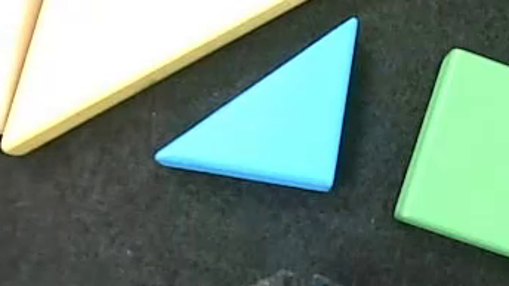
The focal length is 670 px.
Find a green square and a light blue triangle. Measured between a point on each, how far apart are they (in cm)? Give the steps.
Green square: at (508, 159), depth ≈ 13.0 cm
Light blue triangle: at (280, 123), depth ≈ 12.8 cm
Offset in the image plane ≈ 4.5 cm
Depth offset = 13.0 - 12.8 = 0.2 cm
Total distance = √(offset in the image plane² + depth offset²) = √(4.5² + 0.2²) = 4.5 cm
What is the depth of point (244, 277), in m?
0.132
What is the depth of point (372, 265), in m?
0.134
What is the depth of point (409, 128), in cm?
13.7
